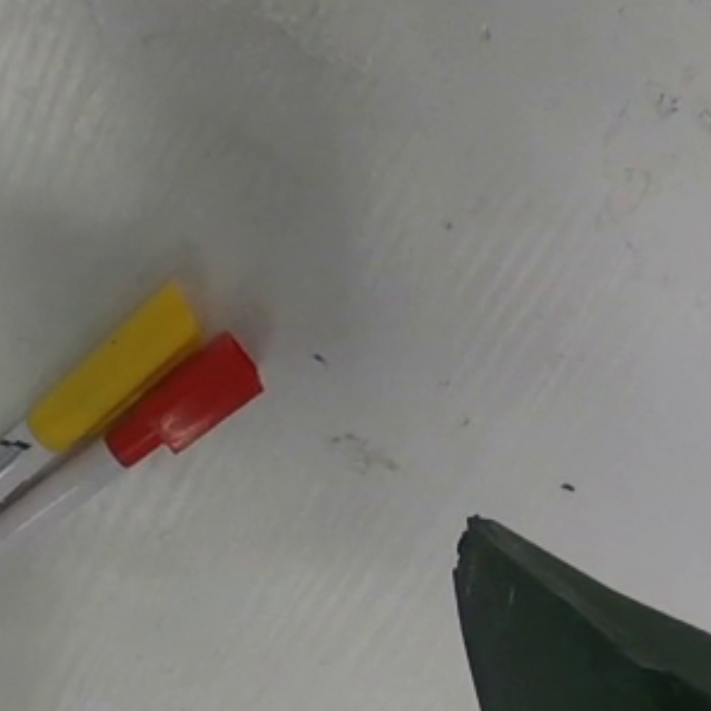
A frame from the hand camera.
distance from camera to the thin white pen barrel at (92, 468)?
201mm.
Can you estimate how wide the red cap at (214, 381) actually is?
13mm.
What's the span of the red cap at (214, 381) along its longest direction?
35mm.
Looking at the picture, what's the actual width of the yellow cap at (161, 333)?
12mm.
